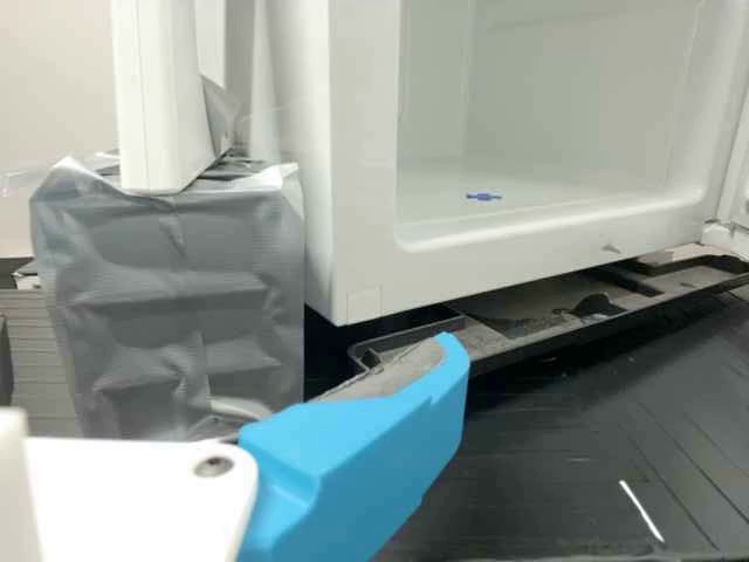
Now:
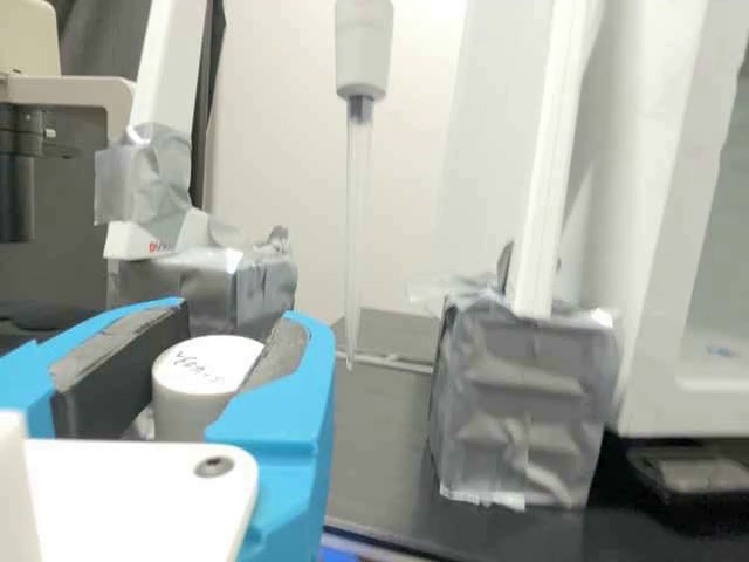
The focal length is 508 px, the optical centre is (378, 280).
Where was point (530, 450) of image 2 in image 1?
[212, 378]
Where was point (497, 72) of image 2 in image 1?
out of view
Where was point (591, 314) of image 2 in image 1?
[258, 174]
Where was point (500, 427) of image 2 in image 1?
[158, 361]
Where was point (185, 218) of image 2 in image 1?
out of view
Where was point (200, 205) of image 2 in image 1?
out of view
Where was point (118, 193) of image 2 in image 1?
out of view
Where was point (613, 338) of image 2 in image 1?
[286, 202]
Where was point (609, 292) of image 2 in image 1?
[299, 140]
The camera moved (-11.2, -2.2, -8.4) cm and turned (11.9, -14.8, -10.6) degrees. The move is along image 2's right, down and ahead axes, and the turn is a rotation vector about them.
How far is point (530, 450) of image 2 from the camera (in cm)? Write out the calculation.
Same point in image 1: (212, 378)
Lens distortion: small
Without the rotation = (212, 378) rotated by (-11.9, 14.8, 10.6) degrees = (318, 464)
Disparity in x = 318 - 530 = -212 px
Pixels from centre = 318 - 378 = -60 px
Depth = (focal length · move right - pixels from centre · move ahead) / disparity = (508 · (-11.2) - (-60) · (-8.4)) / (-212) = (-5689.6 - 504) / (-212) = -6193.6 / (-212) = 29.2 cm
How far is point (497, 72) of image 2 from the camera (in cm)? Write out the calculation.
Same point in image 1: out of view, so can't triangulate
Depth by eye ≈ 48.9 cm
